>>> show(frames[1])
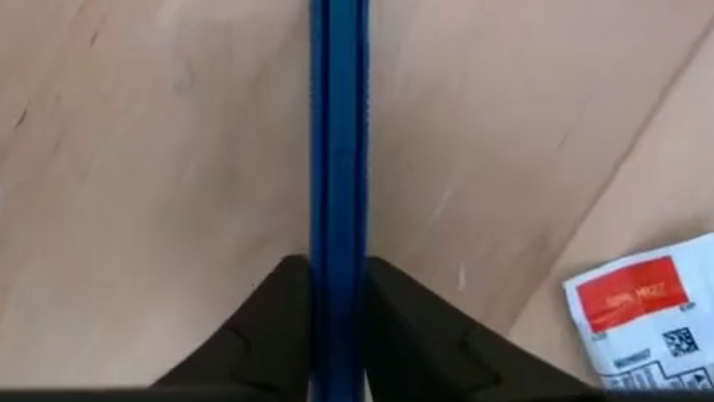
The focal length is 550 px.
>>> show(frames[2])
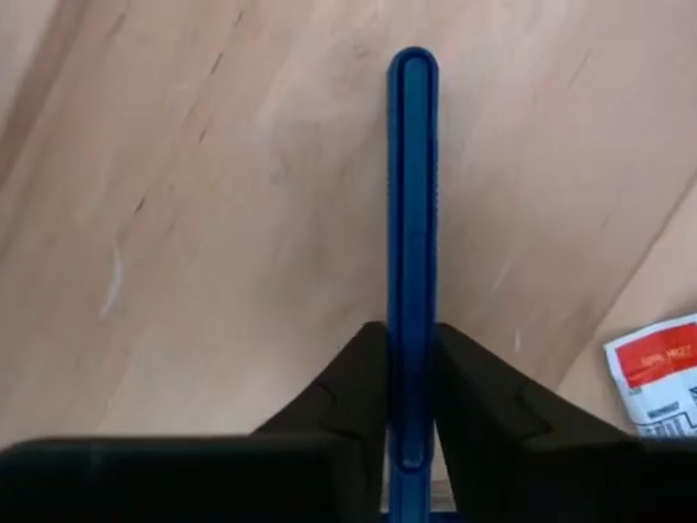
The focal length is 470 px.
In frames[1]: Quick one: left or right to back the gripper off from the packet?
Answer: left
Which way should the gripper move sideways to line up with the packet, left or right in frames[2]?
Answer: right
